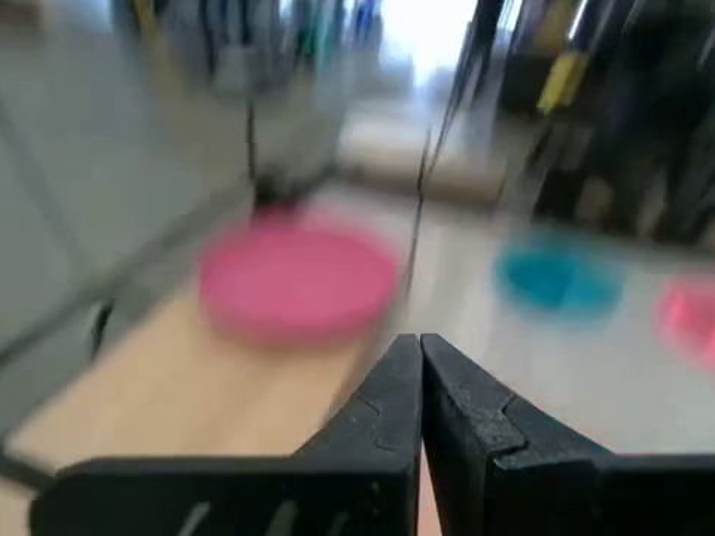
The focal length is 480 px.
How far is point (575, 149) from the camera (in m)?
0.418
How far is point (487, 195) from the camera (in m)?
0.721
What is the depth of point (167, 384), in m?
0.382
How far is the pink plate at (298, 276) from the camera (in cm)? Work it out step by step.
True size ≈ 19.0 cm
Edge pixels: (200, 279), (396, 279)
Apparent size = 396 − 200 = 196 px
Depth = focal length × true size ÷ apparent size = 480 × 19.0 ÷ 196 = 46.5 cm
